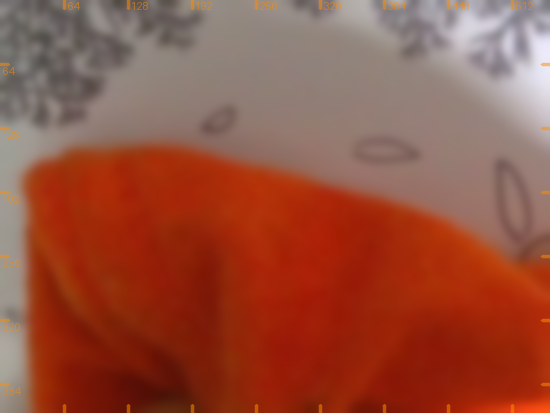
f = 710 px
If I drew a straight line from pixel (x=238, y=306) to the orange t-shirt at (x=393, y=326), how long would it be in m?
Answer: 0.017 m
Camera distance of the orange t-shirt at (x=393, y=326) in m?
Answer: 0.079 m
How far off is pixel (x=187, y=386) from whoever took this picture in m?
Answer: 0.083 m
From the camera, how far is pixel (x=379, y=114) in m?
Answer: 0.081 m
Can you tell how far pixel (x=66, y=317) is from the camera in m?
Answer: 0.081 m
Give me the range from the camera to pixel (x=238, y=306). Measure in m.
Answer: 0.077 m
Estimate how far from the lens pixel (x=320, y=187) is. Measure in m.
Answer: 0.083 m
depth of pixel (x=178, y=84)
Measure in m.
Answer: 0.077 m
